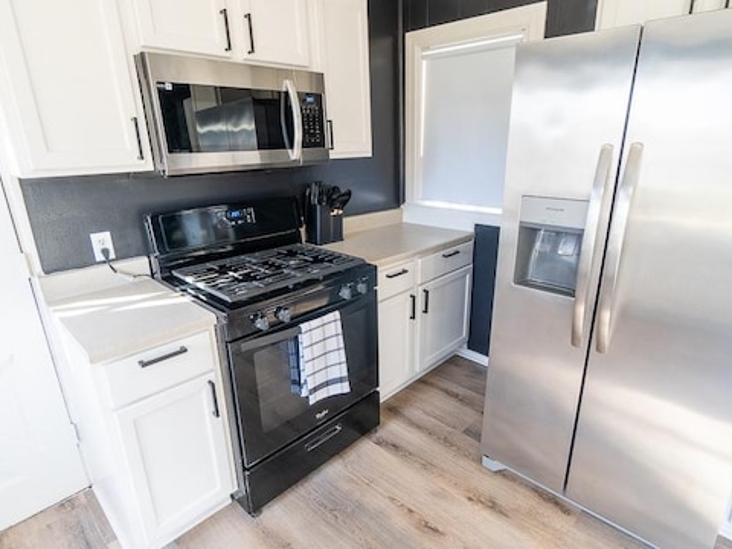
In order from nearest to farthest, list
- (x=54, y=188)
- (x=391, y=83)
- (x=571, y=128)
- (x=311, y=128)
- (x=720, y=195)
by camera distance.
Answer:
(x=720, y=195), (x=571, y=128), (x=54, y=188), (x=311, y=128), (x=391, y=83)

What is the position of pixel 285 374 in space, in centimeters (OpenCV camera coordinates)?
(-32, 41, 175)

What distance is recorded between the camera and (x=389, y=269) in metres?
2.17

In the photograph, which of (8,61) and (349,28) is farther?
(349,28)

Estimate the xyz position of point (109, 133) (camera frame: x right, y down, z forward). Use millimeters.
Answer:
(-915, -505, 1555)

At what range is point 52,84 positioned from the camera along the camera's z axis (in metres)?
1.43

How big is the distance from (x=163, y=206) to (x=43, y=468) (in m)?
1.23

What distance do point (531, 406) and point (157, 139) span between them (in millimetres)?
1821

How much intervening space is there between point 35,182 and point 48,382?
81cm

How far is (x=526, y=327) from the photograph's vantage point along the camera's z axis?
166cm

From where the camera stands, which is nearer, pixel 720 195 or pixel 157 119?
pixel 720 195

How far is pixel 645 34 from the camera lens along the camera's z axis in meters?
1.19

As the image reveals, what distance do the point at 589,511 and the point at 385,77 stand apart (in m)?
2.65

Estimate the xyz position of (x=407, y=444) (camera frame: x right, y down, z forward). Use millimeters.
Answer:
(222, 880, 2169)

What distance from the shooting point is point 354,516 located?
177 cm

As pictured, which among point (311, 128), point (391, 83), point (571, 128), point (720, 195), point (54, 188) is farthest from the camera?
point (391, 83)

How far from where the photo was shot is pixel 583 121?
1.35 meters

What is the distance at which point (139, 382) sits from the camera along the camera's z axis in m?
1.40

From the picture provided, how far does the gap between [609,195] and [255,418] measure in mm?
1504

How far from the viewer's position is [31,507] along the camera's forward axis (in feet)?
6.07

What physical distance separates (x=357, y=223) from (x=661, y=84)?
6.17 feet

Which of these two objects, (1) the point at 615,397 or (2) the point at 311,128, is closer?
(1) the point at 615,397

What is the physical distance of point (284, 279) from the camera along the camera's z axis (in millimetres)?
1747
